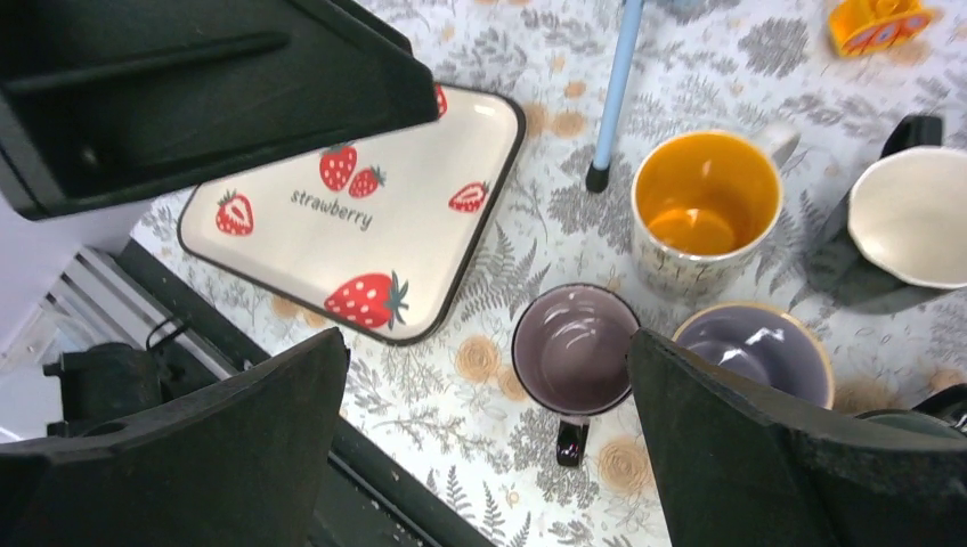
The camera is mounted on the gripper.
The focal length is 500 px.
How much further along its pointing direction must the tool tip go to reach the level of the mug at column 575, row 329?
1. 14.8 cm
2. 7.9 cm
1
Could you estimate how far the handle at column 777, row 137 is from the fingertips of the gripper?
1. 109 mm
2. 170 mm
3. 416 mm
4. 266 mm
4
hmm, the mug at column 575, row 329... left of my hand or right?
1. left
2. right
2
